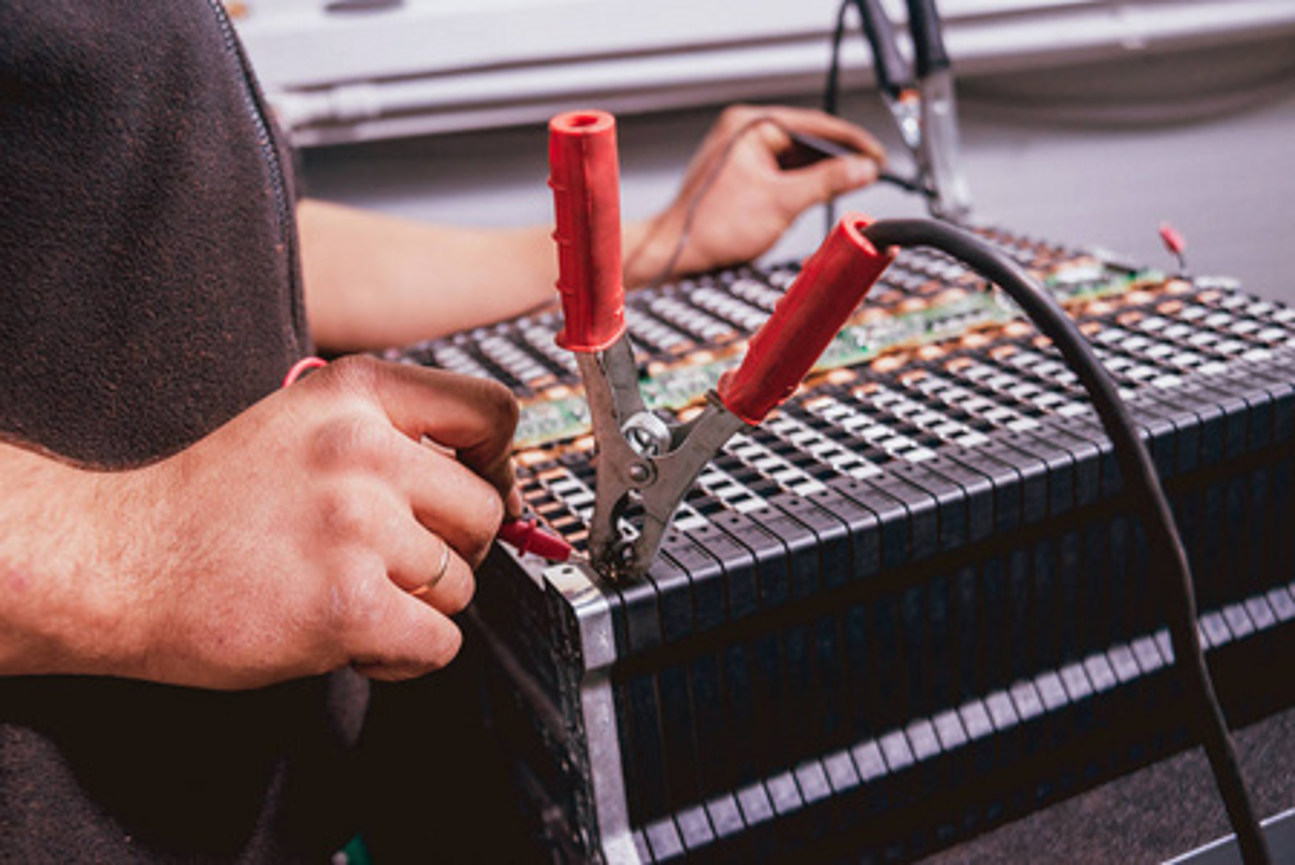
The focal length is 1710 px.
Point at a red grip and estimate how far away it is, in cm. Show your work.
Location: (586, 229)
Edge pixels: (581, 113), (592, 350)
Size in the image = √((592 − 581)² + (350 − 113)²) = 237 px
Actual size ≈ 7.8 cm
Distance = focal length × actual size / size in the image = 1710 × 7.8 / 237 = 56.3 cm
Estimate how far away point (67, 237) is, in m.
0.67
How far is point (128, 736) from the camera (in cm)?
66.7
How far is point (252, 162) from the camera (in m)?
0.76
